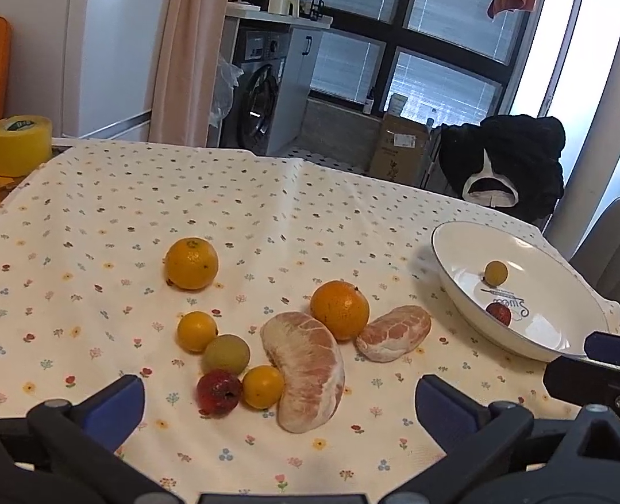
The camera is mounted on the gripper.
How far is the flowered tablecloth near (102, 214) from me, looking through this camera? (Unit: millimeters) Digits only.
359
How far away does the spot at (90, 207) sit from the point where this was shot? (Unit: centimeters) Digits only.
36.3
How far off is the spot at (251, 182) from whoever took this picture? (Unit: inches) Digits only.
19.3
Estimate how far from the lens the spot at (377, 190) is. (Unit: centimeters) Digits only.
57.3
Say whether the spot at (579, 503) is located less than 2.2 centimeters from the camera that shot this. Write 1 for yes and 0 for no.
0
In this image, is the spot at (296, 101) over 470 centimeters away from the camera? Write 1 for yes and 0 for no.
0
